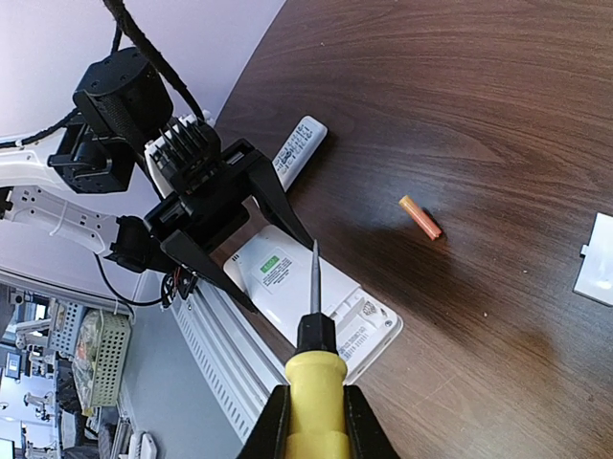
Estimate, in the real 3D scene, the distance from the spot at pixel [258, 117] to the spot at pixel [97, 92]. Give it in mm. Roughly 376 mm in a straight line.
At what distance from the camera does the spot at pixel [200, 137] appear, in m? That's 0.154 m.
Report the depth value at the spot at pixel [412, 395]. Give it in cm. I'd estimate 22.5 cm.
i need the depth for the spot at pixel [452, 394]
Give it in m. Roughly 0.203 m from the viewpoint.
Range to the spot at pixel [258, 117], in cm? The camera is 54.1 cm from the spot at pixel [258, 117].
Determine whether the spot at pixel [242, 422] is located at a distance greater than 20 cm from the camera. Yes.
